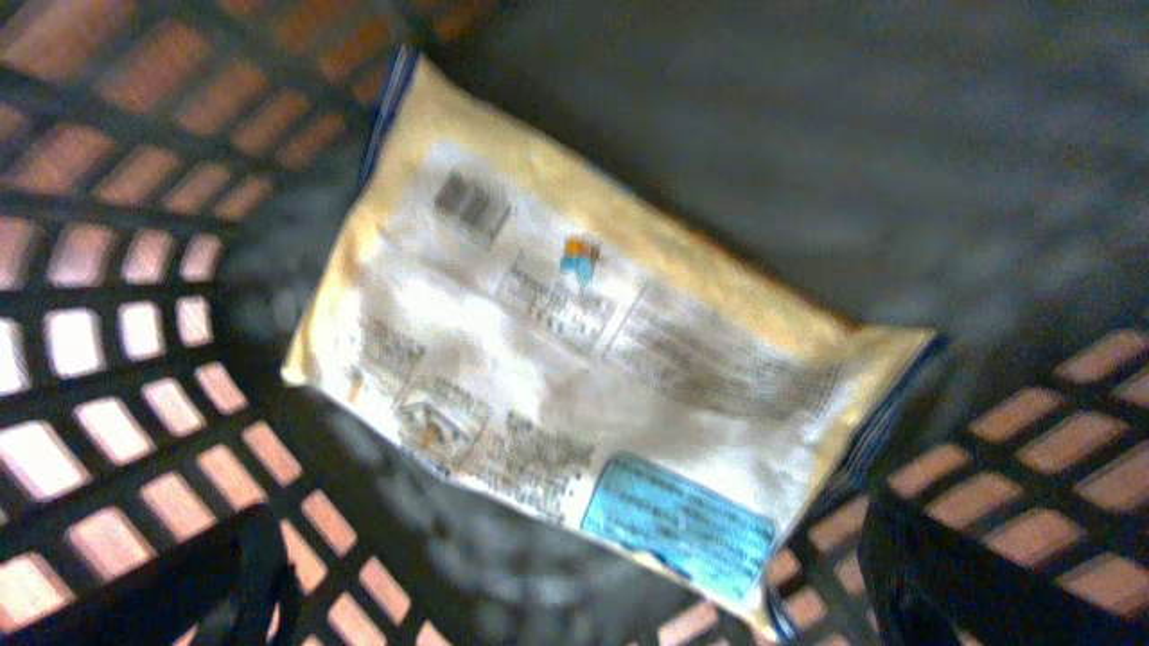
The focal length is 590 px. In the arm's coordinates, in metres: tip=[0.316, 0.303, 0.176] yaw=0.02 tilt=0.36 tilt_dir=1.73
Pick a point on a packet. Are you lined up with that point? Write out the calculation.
Packet: at (613, 383)
Spot straight below the gripper: (590, 386)
Offset right in the picture ≈ 0.008 m
Offset up in the picture ≈ 0.002 m
Picture right, in the arm's axes = (cos(yaw), sin(yaw)) = (cos(0.02), sin(0.02)) = (1.000, 0.020)
Picture up, in the arm's axes = (-sin(yaw), cos(yaw)) = (-0.020, 1.000)
Move = offset right × picture right + offset up × picture up = 0.008 × (1.000, 0.020) + 0.002 × (-0.020, 1.000) = (0.008, 0.002) m
Target = tip + move = (0.316, 0.303) + (0.008, 0.002) = (0.324, 0.305) m
Distance to move = √(0.008² + 0.002²) = 0.008 m
Lined up (within 0.02 m)? 0.008 < 0.02, so yes
